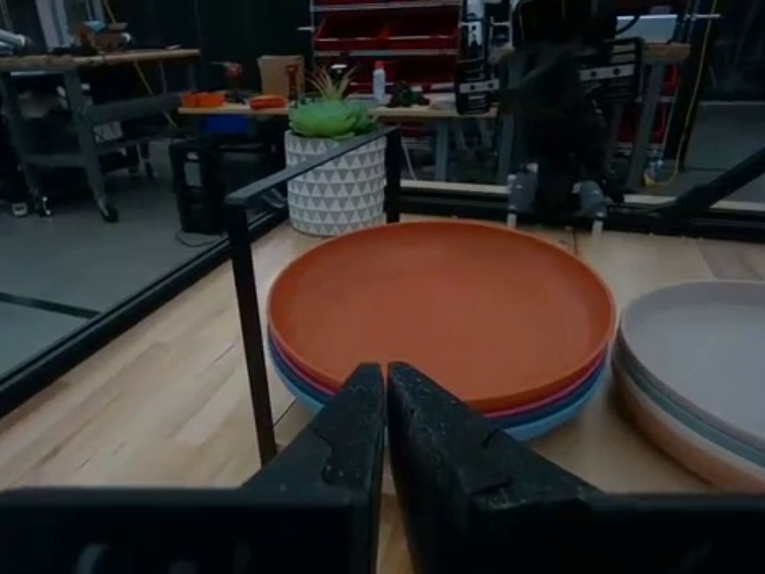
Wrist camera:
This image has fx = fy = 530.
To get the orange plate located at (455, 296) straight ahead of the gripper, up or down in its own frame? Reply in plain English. Go down.
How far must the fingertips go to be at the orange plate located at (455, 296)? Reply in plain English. That's about 9.5 inches.
